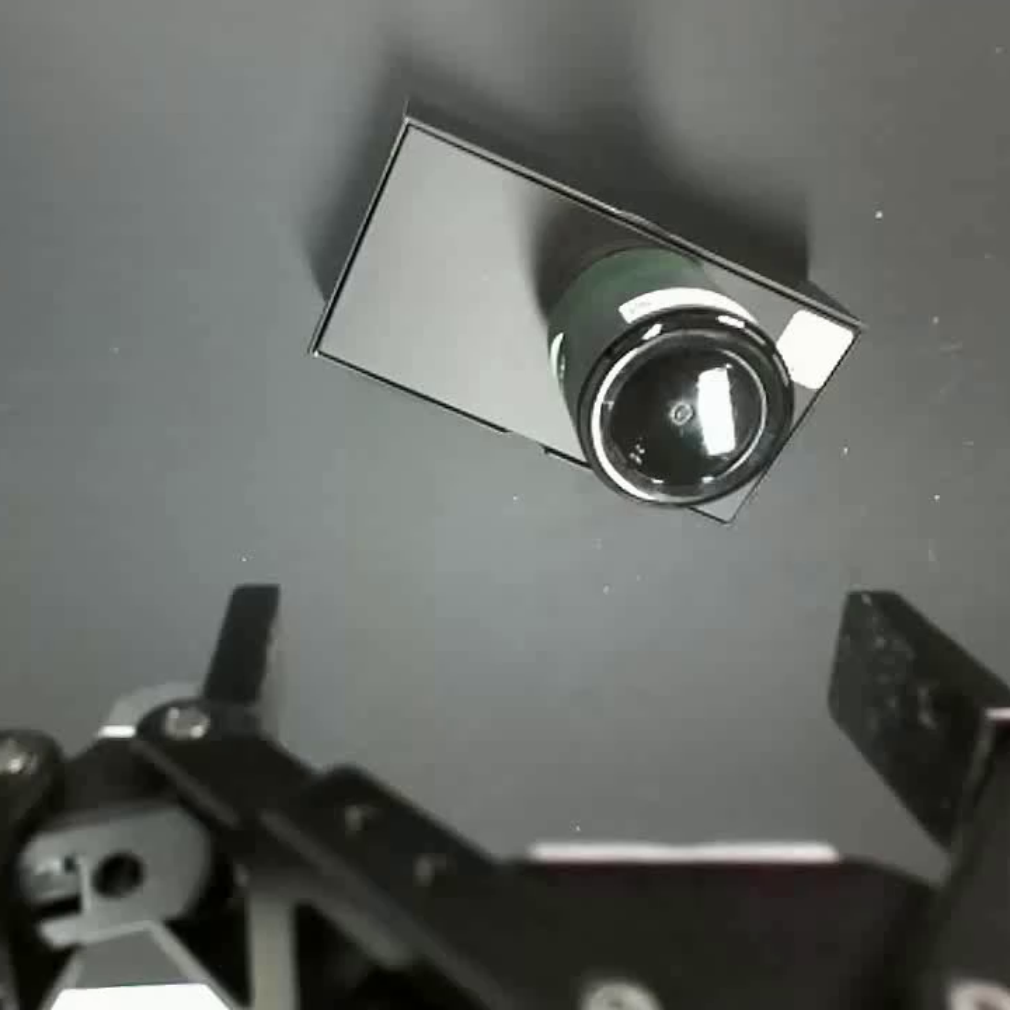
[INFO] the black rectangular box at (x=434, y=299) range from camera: 16.3 in
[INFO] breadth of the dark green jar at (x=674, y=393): 2.4 in
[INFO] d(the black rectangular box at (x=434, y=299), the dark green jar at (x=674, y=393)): 5.4 in
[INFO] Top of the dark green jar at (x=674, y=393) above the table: 7.5 in
